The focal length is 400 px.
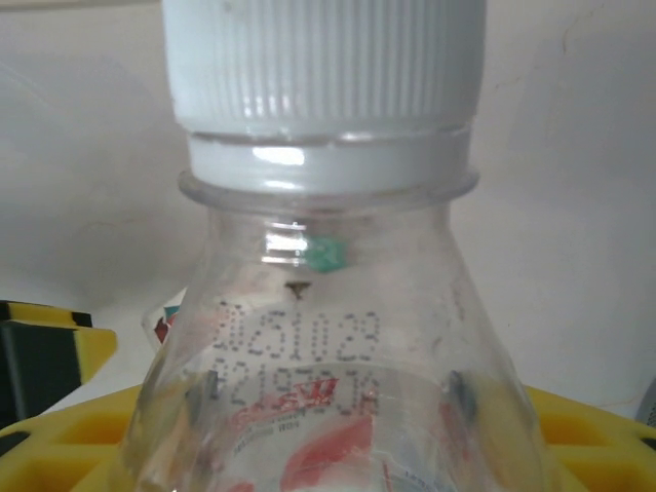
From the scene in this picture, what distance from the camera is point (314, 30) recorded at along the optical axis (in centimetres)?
6.1

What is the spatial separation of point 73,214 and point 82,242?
4.0 cm

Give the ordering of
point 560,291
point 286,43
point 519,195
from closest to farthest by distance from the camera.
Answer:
point 286,43 → point 560,291 → point 519,195

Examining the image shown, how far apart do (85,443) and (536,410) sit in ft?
0.264

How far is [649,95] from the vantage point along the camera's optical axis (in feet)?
1.080

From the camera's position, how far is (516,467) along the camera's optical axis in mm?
61

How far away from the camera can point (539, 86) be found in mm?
353

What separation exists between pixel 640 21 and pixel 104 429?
0.471 meters

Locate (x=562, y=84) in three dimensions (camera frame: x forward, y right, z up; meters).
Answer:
(0.349, 0.204, 0.140)

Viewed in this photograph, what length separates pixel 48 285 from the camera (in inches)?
16.84

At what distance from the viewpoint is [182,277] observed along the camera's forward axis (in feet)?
1.281

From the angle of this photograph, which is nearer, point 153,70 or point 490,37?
point 490,37

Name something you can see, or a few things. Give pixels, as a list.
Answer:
- white ridged cap [325, 77]

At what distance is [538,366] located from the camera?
29.9cm

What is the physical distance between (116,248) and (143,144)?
0.120 metres

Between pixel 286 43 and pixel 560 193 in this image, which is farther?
pixel 560 193

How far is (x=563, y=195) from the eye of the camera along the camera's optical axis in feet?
1.068

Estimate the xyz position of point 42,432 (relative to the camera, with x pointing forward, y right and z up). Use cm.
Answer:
(6.5, -4.7, -3.1)
